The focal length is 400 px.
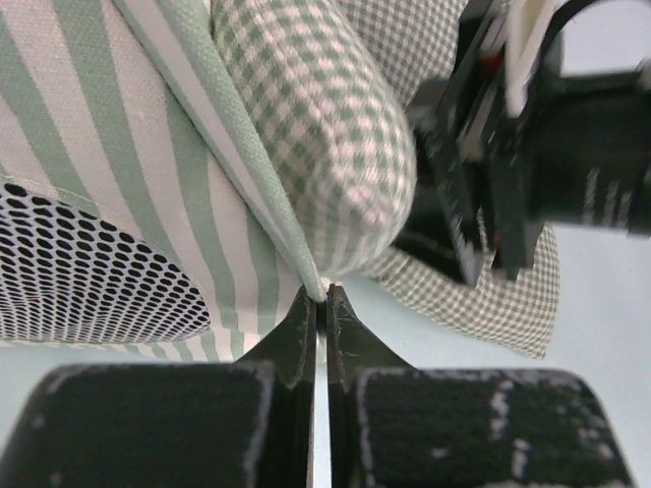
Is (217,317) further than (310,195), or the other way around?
(217,317)

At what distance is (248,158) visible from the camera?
0.113 m

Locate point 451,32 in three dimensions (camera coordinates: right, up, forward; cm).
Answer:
(8.0, 13.6, 25.5)

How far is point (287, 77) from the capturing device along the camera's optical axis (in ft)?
0.379

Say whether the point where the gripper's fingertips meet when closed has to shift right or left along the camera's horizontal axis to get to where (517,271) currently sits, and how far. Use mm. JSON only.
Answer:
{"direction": "right", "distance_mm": 81}

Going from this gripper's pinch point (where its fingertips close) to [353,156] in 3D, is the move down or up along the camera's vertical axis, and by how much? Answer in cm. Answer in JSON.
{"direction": "up", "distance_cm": 4.3}

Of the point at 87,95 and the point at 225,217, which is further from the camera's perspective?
the point at 225,217

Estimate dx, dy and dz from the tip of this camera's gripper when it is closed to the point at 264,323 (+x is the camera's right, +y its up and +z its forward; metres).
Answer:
(-0.029, -0.022, 0.041)

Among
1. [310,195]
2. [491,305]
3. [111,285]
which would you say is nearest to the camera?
[310,195]

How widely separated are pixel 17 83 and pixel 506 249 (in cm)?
17.1

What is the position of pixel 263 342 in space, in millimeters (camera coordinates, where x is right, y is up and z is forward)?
(-15, -23, 89)

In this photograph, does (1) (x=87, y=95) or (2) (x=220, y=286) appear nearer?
(1) (x=87, y=95)

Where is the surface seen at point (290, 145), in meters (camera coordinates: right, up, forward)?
(-0.012, 0.029, 0.122)

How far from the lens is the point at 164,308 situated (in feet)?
0.664

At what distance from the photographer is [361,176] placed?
118 mm

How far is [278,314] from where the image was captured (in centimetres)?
17.9

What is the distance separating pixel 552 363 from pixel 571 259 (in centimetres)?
9.0

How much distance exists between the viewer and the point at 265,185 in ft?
0.377

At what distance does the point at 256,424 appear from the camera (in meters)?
0.034

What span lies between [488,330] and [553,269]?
78mm

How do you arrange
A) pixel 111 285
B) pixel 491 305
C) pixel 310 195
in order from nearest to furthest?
pixel 310 195
pixel 111 285
pixel 491 305

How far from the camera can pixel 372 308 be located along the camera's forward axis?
306 mm

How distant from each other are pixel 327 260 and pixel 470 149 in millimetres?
60

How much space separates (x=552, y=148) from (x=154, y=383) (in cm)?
14.0

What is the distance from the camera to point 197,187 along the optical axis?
137 millimetres

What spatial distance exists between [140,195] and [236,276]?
0.050 m

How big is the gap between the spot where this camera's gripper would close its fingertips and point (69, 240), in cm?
10.7
